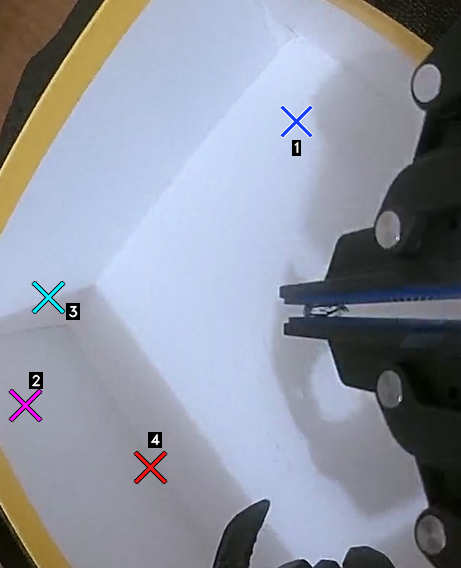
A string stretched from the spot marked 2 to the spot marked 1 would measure 0.205 m.
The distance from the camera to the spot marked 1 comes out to 0.218 m.
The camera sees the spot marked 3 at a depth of 0.258 m.
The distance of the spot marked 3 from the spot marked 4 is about 0.118 m.
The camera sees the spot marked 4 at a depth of 0.257 m.
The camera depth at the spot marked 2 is 0.226 m.
